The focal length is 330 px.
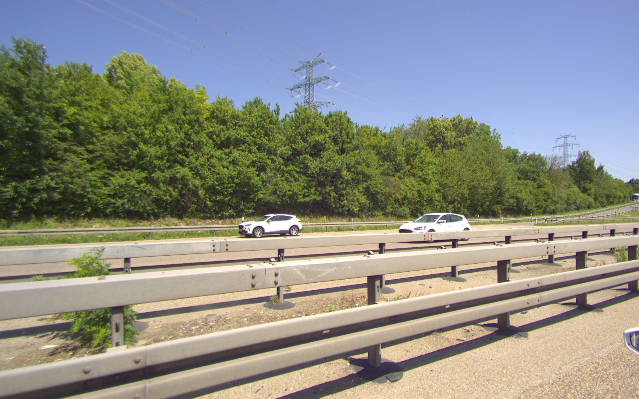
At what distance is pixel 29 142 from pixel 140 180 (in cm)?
637

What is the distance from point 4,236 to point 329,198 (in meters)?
24.6

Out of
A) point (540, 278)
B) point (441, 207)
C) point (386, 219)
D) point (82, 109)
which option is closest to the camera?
point (540, 278)

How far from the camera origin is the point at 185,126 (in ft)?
86.5

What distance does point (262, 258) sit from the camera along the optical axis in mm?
9777

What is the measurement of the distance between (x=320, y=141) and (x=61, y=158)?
2127 cm

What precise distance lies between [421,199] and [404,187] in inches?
159

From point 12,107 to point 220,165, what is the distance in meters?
13.2

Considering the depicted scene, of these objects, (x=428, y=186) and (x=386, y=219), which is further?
(x=428, y=186)

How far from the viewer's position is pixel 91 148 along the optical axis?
81.7 feet

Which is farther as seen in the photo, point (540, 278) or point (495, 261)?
point (540, 278)

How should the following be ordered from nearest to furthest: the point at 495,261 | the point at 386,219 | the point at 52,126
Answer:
the point at 495,261 < the point at 52,126 < the point at 386,219

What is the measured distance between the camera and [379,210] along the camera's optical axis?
40.6 meters

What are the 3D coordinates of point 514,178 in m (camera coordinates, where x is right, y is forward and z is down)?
(37.55, 63.94, -4.43)

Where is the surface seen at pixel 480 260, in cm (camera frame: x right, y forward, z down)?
(174, 360, 62)

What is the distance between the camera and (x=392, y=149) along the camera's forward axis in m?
45.6

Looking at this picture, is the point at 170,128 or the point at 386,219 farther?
the point at 386,219

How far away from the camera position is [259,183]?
29742 millimetres

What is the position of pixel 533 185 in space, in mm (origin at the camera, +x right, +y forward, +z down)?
(46543, 72174, -3425)

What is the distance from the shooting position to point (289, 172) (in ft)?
107

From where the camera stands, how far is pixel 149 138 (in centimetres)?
2486

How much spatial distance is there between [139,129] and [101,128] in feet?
16.3

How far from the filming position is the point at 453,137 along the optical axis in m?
61.0
